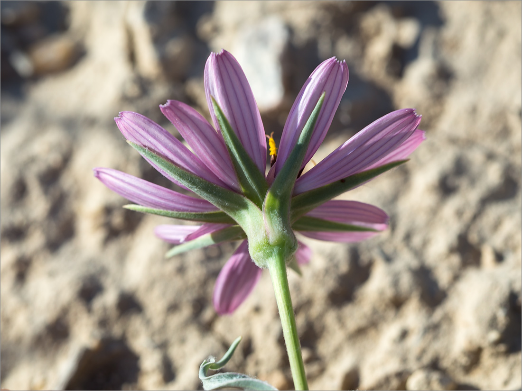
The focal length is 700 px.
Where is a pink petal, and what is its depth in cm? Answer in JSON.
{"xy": [361, 150], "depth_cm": 8.5}
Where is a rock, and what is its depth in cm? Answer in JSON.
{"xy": [264, 59], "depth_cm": 14.0}
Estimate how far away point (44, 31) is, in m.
0.155
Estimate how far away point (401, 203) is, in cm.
12.2
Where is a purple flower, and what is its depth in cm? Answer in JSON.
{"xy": [237, 178], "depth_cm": 8.4}
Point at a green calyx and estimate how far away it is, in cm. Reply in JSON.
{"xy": [283, 194], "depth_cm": 8.1}
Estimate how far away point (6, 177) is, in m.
0.130
